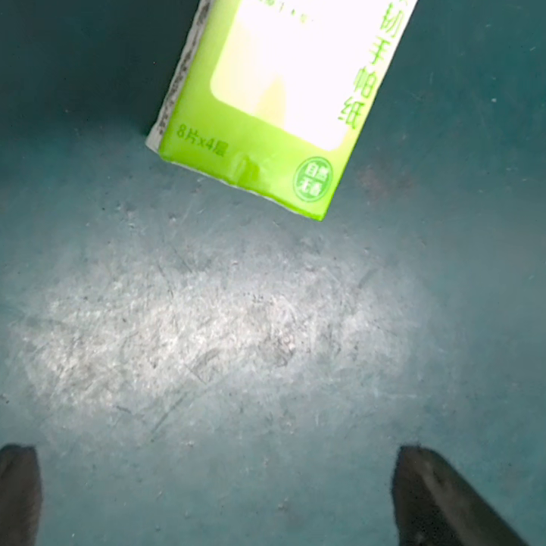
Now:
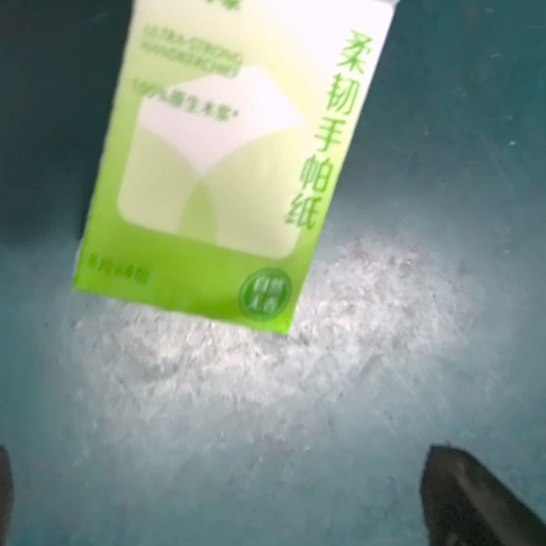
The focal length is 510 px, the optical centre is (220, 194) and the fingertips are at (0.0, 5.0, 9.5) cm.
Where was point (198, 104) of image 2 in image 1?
[285, 8]
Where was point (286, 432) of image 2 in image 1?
[292, 332]
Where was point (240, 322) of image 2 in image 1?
[287, 203]
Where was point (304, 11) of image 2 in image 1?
out of view
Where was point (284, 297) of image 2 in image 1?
[326, 185]
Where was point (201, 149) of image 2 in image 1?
[281, 46]
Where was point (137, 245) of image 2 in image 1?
[220, 121]
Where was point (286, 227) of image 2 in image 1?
[337, 123]
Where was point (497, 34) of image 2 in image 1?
[490, 8]
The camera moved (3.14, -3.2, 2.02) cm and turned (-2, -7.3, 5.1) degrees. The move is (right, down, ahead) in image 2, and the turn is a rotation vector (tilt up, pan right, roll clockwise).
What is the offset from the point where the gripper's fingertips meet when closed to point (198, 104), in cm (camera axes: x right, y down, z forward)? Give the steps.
In image 1: (285, 8)
Lens distortion: small
With the camera's turn undone = (285, 8) rotated by (2, 7.3, -5.1) degrees = (335, -25)
Shift in x = 335 - 198 = 137 px
Pixels from centre = 335 - 220 = 115 px
Depth = (focal length · move right - pixels from centre · move ahead) / shift = (510 · 3.14 - 115 · 2.02) / 137 = (1601.4 - 232.3) / 137 = 1369.1 / 137 = 10.0 cm
Right of the camera = (x - centre x) · depth / focal length = (198 - 220) · 10.0 / 510 = -0.4 cm
Down from the camera = (y - centre y) · depth / focal length = (104 - 194) · 10.0 / 510 = -1.8 cm
Offset = (right, down, depth) - fingertips = (-0.4, -1.8, 10.0) - (0.0, 5.0, 9.5) = (-0.4, -6.8, 0.5) cm
Between the fingers? no
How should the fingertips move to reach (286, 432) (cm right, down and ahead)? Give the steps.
In image 1: (292, 332)
Lens distortion: small
With the camera's turn undone = (292, 332) rotated by (2, 7.3, -5.1) degrees = (370, 307)
Shift in y = 307 - 432 = -125 px
Pixels from centre = 307 - 194 = 113 px
Depth = (focal length · move down - pixels from centre · move ahead) / shift = (510 · (-3.2) - 113 · 2.02) / (-125) = (-1632 - 228.26) / (-125) = -1860.26 / (-125) = 14.9 cm
Right of the camera ≈ 1.9 cm
Down from the camera ≈ 6.5 cm
Offset = (right, down, depth) - fingertips = (1.9, 6.5, 14.9) - (0.0, 5.0, 9.5) = (1.9, 1.5, 5.4) cm
Between the fingers? no
